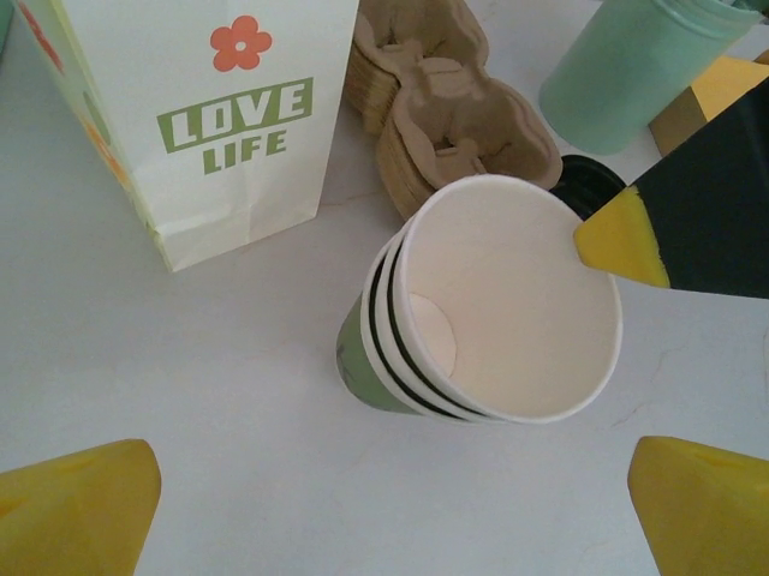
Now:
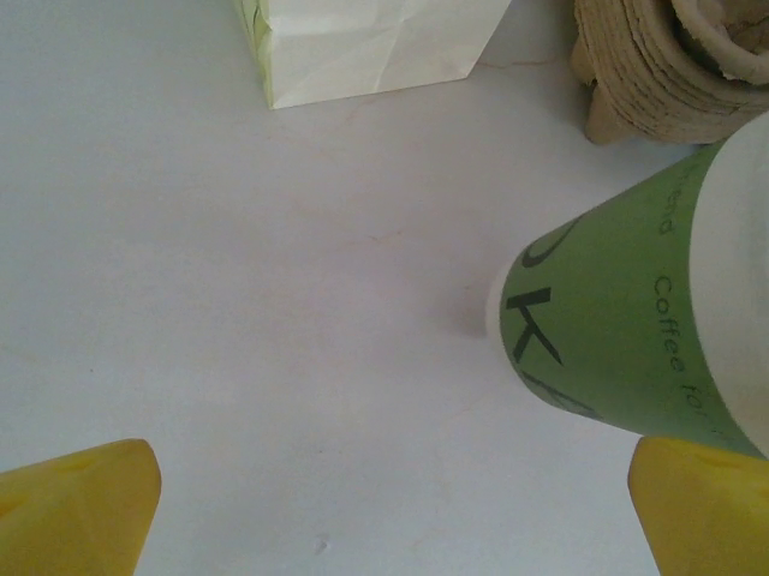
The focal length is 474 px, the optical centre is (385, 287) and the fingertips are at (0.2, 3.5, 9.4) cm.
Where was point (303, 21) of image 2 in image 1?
[179, 223]
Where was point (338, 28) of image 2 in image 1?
[205, 221]
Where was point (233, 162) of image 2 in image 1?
[148, 319]
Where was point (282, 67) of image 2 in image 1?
[173, 249]
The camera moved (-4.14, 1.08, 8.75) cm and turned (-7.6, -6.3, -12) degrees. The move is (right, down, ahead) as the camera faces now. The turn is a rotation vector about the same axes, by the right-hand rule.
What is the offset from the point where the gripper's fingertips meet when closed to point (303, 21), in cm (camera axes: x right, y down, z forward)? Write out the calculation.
Same point in image 1: (179, 223)
Lens distortion: small
Corrected for the turn = (179, 223) rotated by (7.6, 6.3, 12) degrees = (256, 125)
Shift in y = 125 - 21 = 104 px
Pixels from centre = 125 - 287 = -162 px
Depth = (focal length × move down - pixels from centre × move ahead) / shift = (474 × 1.08 - (-162) × 8.75) / 104 = (511.92 - (-1417.5)) / 104 = 1929.42 / 104 = 18.6 cm
Right of the camera ≈ -3.2 cm
Down from the camera ≈ -10.6 cm
From the fingertips = (right, down, depth) - fingertips = (-3.2, -10.6, 18.6) - (0.2, 3.5, 9.4) = (-3.4, -14.1, 9.2) cm
Between the fingers? no
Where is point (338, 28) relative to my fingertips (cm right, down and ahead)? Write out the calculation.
Same point in image 1: (205, 221)
Lens distortion: small
Corrected for the turn = (205, 221) rotated by (7.6, 6.3, 12) degrees = (281, 128)
Shift in y = 128 - 28 = 100 px
Pixels from centre = 128 - 287 = -159 px
Depth = (focal length × move down - pixels from centre × move ahead) / shift = (474 × 1.08 - (-159) × 8.75) / 100 = (511.92 - (-1391.25)) / 100 = 1903.17 / 100 = 19.0 cm
Right of the camera = (x - centre x) × depth / focal length = (338 - 385) × 19.0 / 474 = -1.9 cm
Down from the camera = (y - centre y) × depth / focal length = (28 - 287) × 19.0 / 474 = -10.4 cm
From the fingertips = (right, down, depth) - fingertips = (-1.9, -10.4, 19.0) - (0.2, 3.5, 9.4) = (-2.1, -13.9, 9.6) cm
Between the fingers? no
